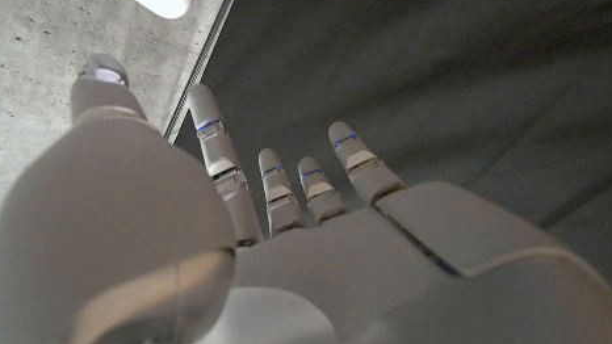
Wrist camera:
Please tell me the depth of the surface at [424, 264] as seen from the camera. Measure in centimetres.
6.6

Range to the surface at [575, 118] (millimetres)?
403

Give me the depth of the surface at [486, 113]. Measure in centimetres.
44.9

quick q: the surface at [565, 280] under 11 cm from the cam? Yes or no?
yes

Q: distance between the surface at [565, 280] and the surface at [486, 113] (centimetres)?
44.5

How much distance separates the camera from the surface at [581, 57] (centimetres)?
39.4

